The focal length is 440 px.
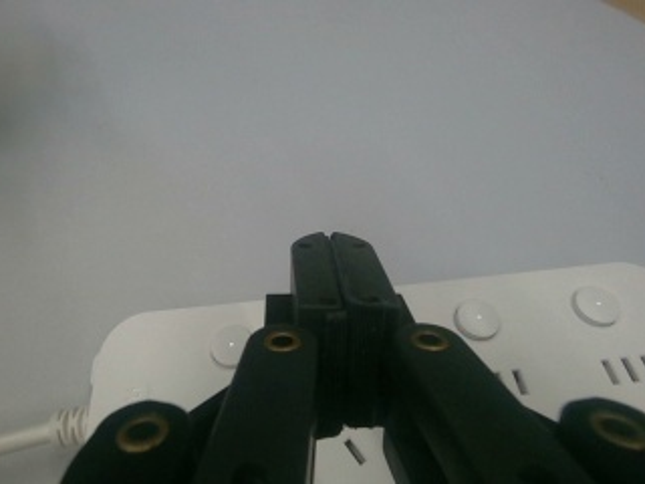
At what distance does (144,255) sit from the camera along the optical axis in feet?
0.67

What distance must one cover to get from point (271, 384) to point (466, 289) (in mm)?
118

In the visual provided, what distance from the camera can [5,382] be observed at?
166 millimetres

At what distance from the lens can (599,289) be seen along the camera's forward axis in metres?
0.16

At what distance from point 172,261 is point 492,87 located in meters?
0.22

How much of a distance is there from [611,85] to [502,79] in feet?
0.21

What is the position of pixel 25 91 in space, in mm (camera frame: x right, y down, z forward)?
(-200, -101, 274)

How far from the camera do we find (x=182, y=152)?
9.67 inches

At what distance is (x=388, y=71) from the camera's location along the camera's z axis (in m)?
0.29

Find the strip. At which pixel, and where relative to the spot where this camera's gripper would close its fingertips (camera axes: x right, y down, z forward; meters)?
[559, 333], offset (0.081, 0.024, 0.042)

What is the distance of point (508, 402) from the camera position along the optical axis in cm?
5.9

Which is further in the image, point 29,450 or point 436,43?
point 436,43

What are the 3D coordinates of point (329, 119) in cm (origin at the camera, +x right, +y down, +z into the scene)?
(0.4, -7.3, 26.4)

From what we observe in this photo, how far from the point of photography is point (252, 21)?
12.94 inches

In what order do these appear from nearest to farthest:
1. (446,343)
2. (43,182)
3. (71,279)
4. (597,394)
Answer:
1. (446,343)
2. (597,394)
3. (71,279)
4. (43,182)

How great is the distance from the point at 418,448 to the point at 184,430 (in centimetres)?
3.4

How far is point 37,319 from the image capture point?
18.2 cm

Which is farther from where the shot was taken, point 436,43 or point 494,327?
point 436,43
